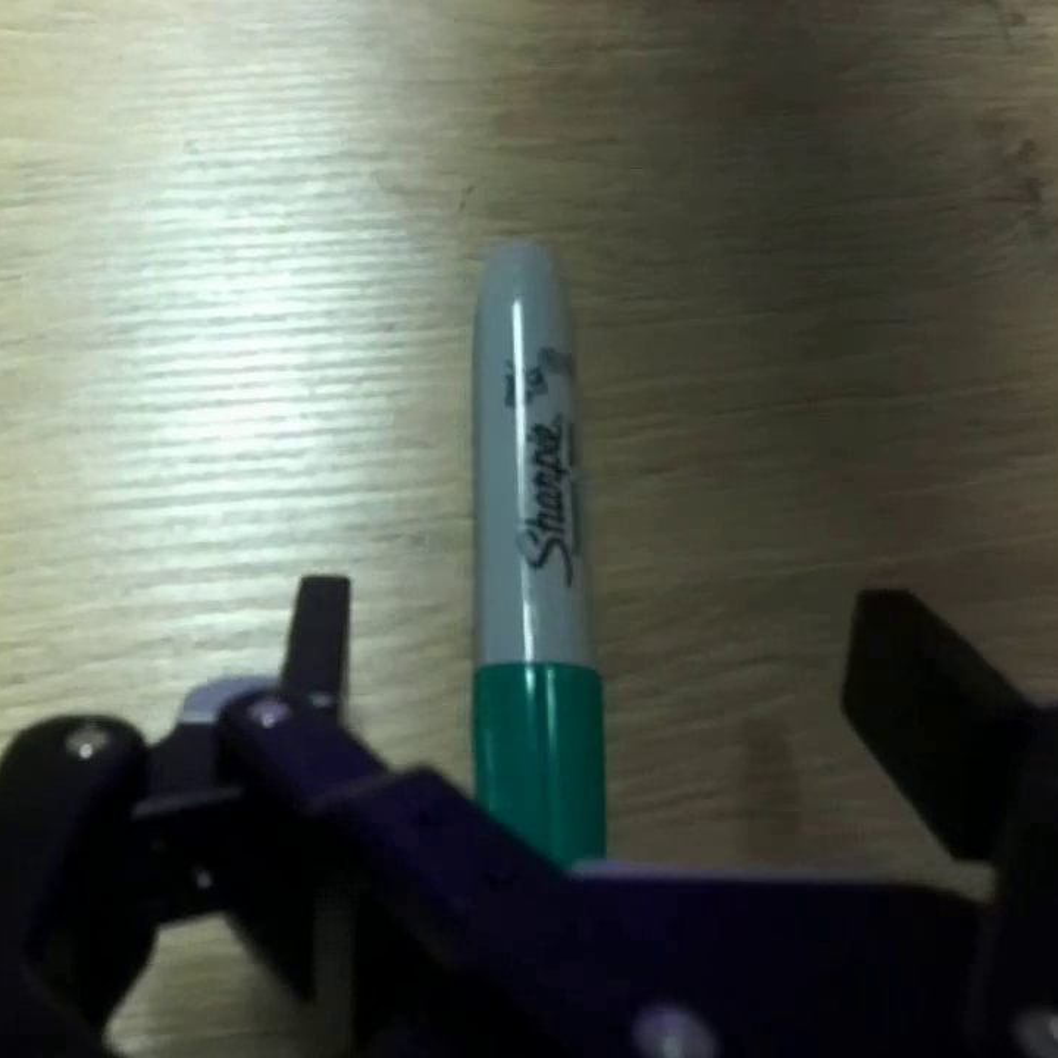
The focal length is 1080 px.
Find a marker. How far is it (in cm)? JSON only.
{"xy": [538, 681], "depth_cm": 19.0}
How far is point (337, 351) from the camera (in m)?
0.22
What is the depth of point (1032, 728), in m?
0.12
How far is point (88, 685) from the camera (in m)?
0.20
